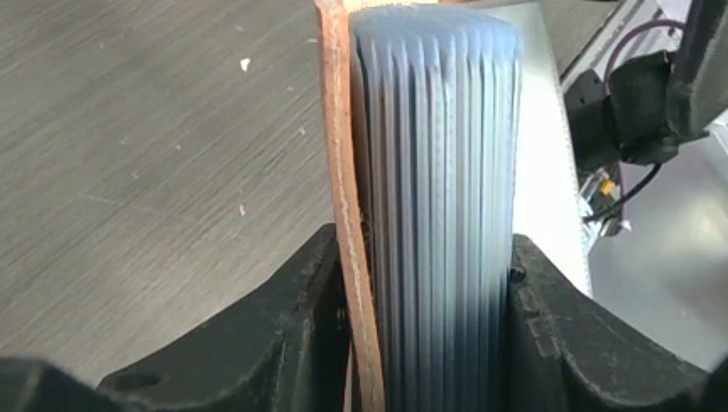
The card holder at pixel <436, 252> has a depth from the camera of 0.10 m.
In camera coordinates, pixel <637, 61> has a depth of 0.60 m.
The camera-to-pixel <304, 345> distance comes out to 0.10 m.
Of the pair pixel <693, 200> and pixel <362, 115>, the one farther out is pixel <693, 200>.
